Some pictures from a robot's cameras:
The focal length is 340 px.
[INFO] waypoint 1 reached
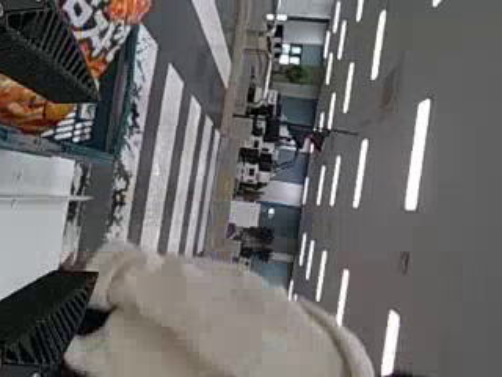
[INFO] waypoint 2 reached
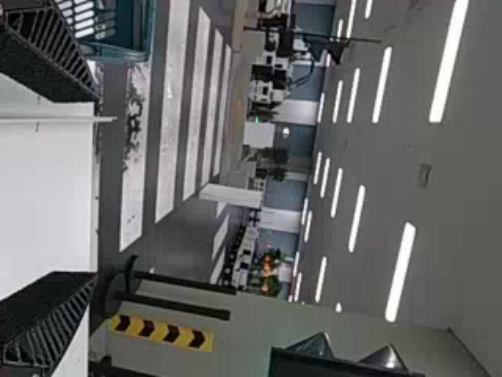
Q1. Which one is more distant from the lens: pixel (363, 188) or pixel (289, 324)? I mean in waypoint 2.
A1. pixel (363, 188)

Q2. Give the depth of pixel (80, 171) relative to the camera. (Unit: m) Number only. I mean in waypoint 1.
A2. 1.90

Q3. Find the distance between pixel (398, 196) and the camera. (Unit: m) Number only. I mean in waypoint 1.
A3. 4.46

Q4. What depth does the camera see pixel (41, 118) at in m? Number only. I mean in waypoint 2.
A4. 0.41

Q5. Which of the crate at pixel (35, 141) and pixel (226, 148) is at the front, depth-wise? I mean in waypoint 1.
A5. crate at pixel (35, 141)

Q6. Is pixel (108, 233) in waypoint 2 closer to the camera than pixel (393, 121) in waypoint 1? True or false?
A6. True

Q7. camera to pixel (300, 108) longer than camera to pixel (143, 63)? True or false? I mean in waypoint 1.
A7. True

